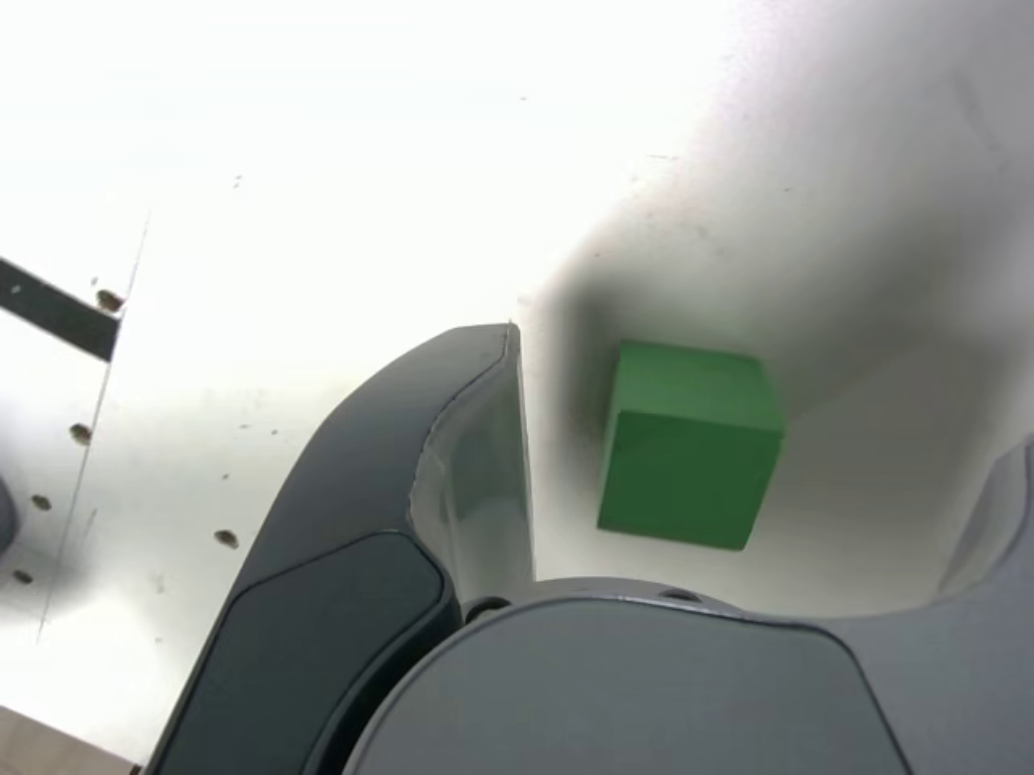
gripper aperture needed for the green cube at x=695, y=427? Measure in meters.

Best guess: 0.041 m.

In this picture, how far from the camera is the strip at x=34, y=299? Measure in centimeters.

About 21.0 cm from the camera.

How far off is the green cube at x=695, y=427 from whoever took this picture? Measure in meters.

That's 0.153 m.

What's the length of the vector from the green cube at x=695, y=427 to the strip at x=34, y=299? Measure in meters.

Looks like 0.216 m.

